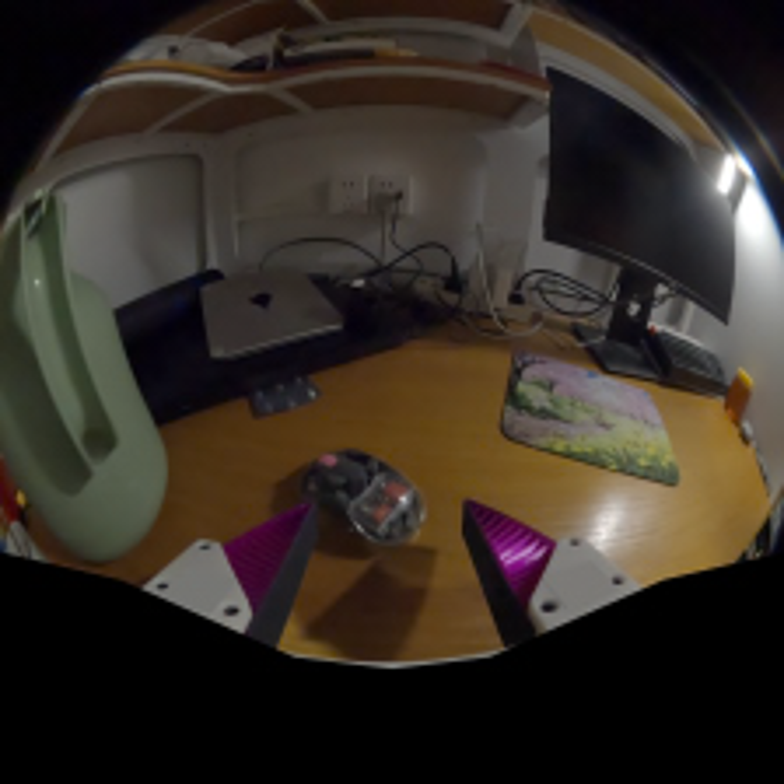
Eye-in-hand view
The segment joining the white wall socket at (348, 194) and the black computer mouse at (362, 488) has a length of 22.5 inches.
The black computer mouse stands 1.1 inches high.
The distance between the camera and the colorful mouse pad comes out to 13.3 inches.
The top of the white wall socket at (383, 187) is 9.8 inches above the table.
